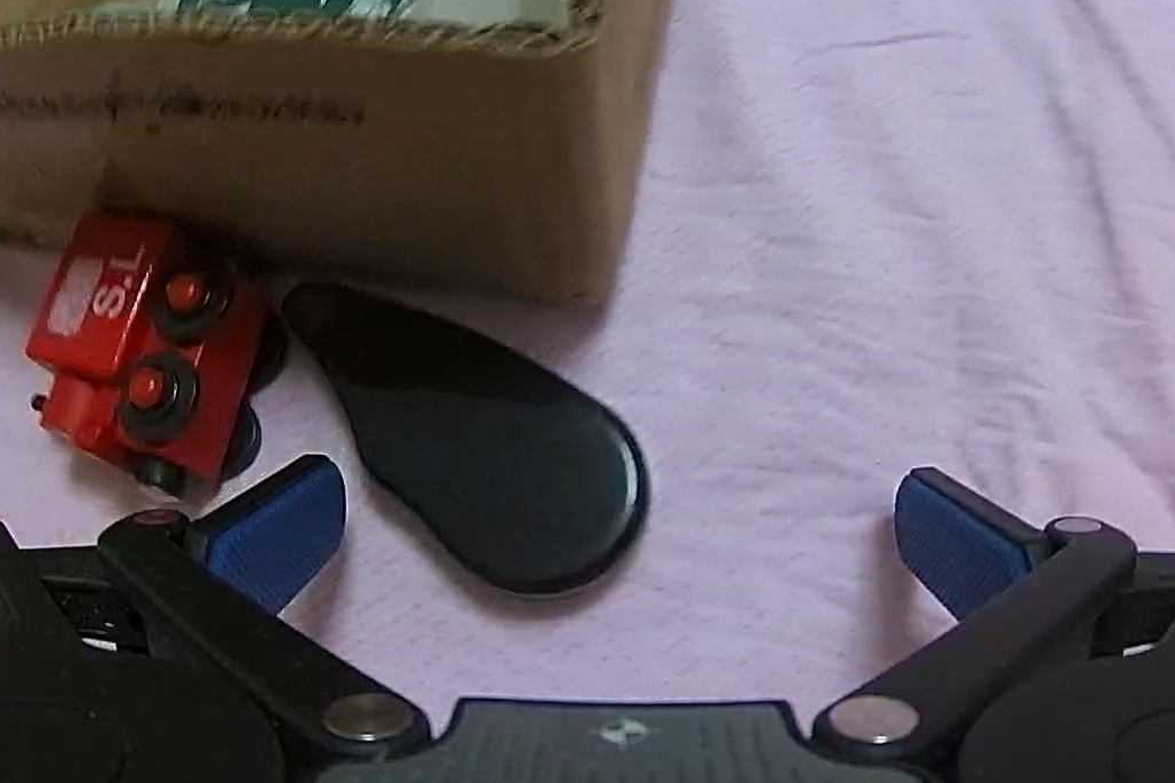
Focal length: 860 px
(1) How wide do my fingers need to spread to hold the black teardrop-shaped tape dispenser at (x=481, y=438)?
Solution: 37 mm, roughly.
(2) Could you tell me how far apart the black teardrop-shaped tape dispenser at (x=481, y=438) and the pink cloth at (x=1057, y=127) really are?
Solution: roughly 157 mm
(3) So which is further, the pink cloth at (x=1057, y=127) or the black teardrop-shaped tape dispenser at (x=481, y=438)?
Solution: The pink cloth lies farther out.
